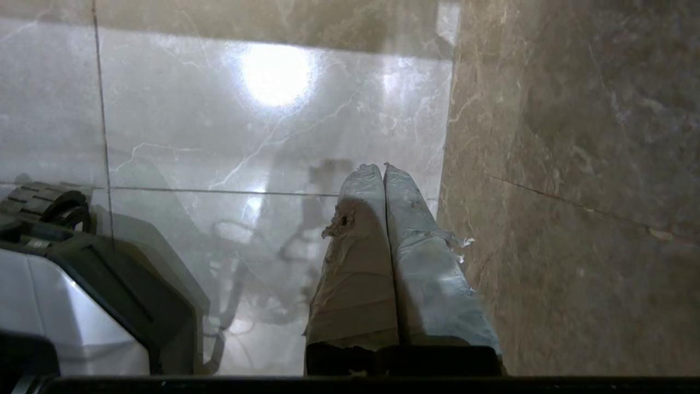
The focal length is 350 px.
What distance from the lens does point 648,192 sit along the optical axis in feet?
0.842

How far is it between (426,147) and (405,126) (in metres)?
0.054

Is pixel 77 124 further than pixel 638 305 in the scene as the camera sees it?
Yes

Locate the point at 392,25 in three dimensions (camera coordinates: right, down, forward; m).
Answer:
(0.064, -0.283, 0.566)

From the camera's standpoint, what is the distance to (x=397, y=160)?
61.9 centimetres

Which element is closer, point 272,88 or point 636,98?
point 636,98

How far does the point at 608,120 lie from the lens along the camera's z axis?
0.292m

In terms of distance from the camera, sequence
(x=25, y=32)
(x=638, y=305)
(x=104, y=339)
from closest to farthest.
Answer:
(x=638, y=305) → (x=104, y=339) → (x=25, y=32)

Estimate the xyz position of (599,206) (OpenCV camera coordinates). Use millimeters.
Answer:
(212, 5, 299)

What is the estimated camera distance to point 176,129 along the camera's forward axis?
0.553m

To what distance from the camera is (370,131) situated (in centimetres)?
59.9

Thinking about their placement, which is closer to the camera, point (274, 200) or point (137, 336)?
point (137, 336)

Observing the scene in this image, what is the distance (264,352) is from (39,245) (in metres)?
0.421

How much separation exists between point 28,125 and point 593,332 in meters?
0.771

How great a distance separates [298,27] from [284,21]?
0.87 inches

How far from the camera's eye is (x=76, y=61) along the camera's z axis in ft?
1.689

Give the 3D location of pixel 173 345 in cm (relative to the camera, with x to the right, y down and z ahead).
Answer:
(-24.8, 20.0, 48.1)

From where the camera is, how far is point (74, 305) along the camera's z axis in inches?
14.31

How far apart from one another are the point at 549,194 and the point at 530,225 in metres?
0.046

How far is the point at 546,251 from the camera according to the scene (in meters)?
0.363

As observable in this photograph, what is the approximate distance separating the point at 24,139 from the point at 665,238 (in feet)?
2.577

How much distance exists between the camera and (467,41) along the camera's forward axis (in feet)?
1.820

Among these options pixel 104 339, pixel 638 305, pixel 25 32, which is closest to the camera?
pixel 638 305
